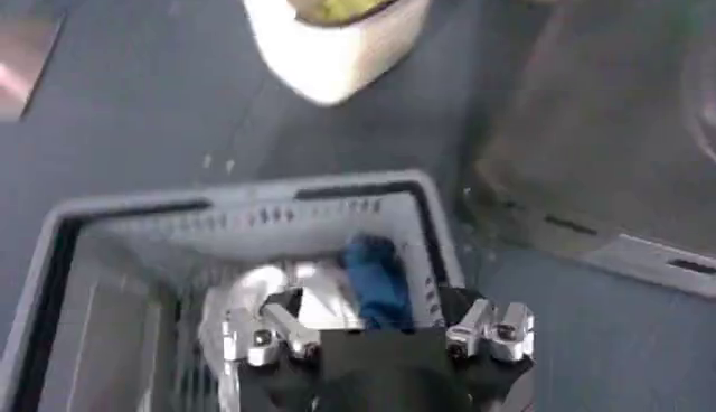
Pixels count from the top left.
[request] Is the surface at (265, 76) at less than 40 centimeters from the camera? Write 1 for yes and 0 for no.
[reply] 0
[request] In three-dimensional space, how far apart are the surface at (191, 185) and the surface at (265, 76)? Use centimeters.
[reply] Just about 26 centimeters.
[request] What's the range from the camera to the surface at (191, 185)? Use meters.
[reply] About 0.57 meters from the camera.
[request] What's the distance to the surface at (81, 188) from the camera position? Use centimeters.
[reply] Approximately 58 centimeters.
